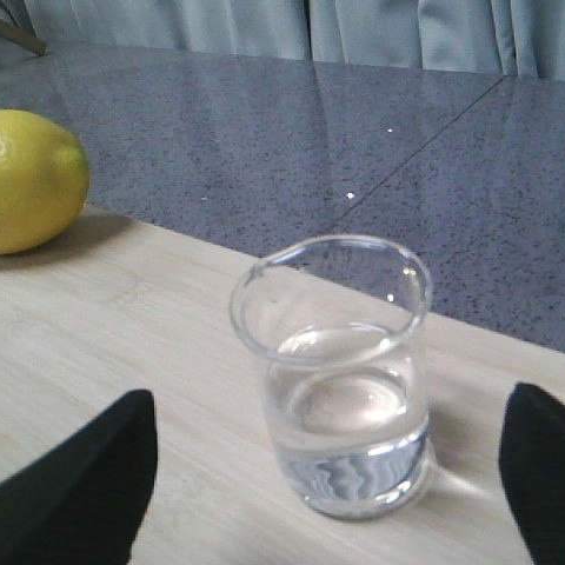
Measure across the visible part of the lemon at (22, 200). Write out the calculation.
True size ~ 6.3 cm
Edges: (22, 111), (22, 250)
Size in the image = 250 - 111 = 139 px
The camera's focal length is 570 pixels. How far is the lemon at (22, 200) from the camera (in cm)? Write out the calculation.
Distance from the camera = focal length * true size / size in the image = 570 * 6.3 / 139 = 25.8 cm
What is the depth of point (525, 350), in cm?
19.4
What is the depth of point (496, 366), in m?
0.19
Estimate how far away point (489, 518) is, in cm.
14.7
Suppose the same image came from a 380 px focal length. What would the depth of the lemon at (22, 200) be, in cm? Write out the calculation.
Distance from the camera = focal length * true size / size in the image = 380 * 6.3 / 139 = 17.2 cm
